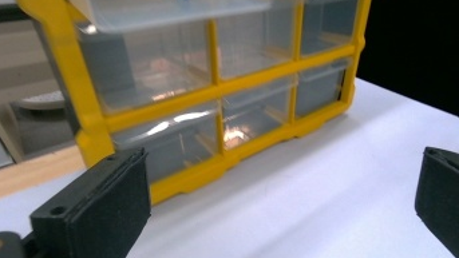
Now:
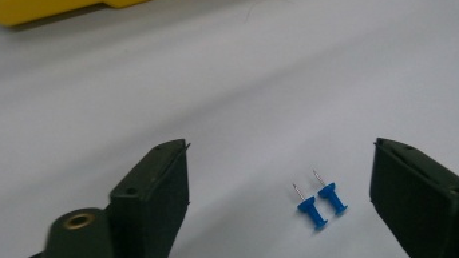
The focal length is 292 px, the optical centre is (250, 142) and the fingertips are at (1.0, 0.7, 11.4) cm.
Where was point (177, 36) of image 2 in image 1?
[226, 209]
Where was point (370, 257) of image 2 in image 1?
out of view
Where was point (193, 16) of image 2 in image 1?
[233, 193]
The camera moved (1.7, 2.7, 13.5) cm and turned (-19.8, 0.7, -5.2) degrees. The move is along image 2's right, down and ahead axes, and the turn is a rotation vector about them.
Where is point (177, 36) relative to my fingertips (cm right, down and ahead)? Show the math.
In image 1: (226, 209)
Lens distortion: small
Corrected for the turn = (226, 209) rotated by (19.8, -0.7, 5.2) degrees = (222, 104)
Disparity in y = 104 - 36 = 68 px
Pixels from centre = 104 - 142 = -38 px
Depth = (focal length × move down - pixels from centre × move ahead) / disparity = (292 × 2.7 - (-38) × 13.5) / 68 = (788.4 - (-513)) / 68 = 1301.4 / 68 = 19.1 cm
Right of the camera = (x - centre x) × depth / focal length = (177 - 250) × 19.1 / 292 = -4.8 cm
Down from the camera = (y - centre y) × depth / focal length = (36 - 142) × 19.1 / 292 = -6.9 cm
Offset = (right, down, depth) - fingertips = (-4.8, -6.9, 19.1) - (1.0, 0.7, 11.4) = (-5.8, -7.6, 7.7) cm
Between the fingers? no
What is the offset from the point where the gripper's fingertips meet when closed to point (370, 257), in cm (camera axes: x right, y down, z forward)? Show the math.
In image 1: out of view, so can't triangulate
Estimated depth ≈ 12.2 cm
Right of the camera = (x - centre x) × depth / focal length = (370 - 250) × 12.2 / 292 = 5.0 cm
Down from the camera = (y - centre y) × depth / focal length = (257 - 142) × 12.2 / 292 = 4.8 cm
Offset = (right, down, depth) - fingertips = (5.0, 4.8, 12.2) - (1.0, 0.7, 11.4) = (4.0, 4.1, 0.8) cm
Between the fingers? no
